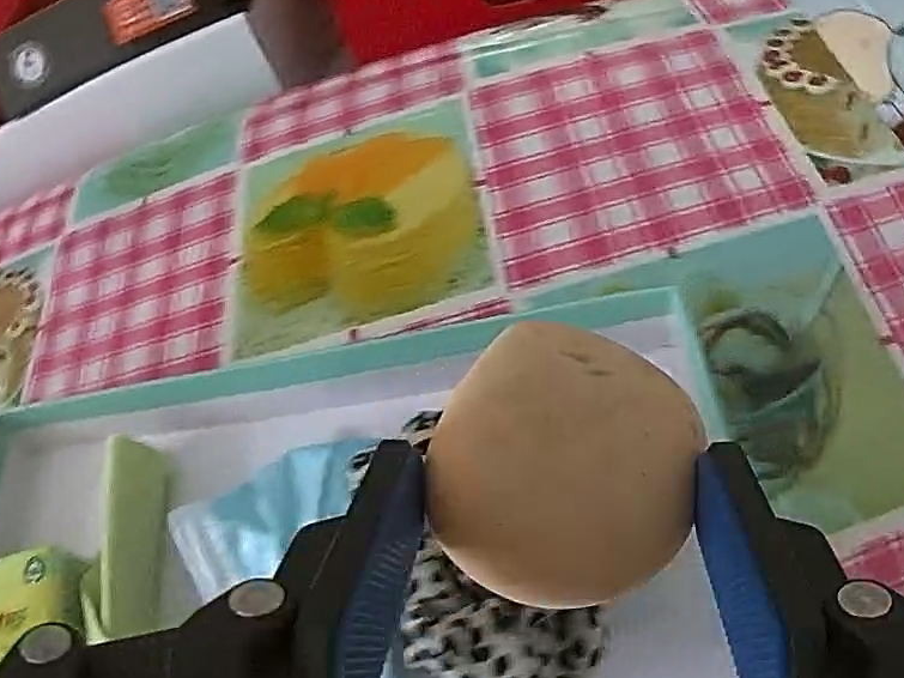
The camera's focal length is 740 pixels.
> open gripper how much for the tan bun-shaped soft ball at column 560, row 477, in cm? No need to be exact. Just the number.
5
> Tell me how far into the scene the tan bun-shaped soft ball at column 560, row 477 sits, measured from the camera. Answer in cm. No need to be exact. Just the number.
11
